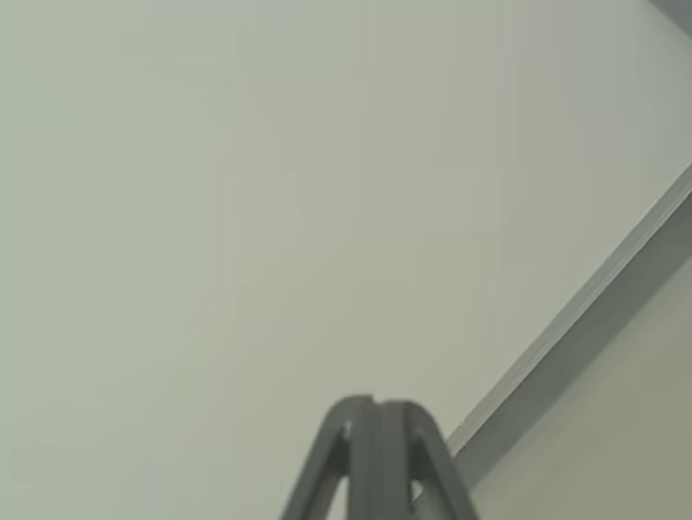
1. Find the distance between the surface at (445, 89) and the camera. [centimetres] Reply in plain English.
Close to 70.2 cm.
2. What's the range from the camera to the surface at (651, 499), in centimetres? Reply in plain English.
68.1 cm from the camera.
3. What's the camera depth reading for the surface at (600, 72), in centimetres? Reply in plain English.
Looks like 70.8 cm.
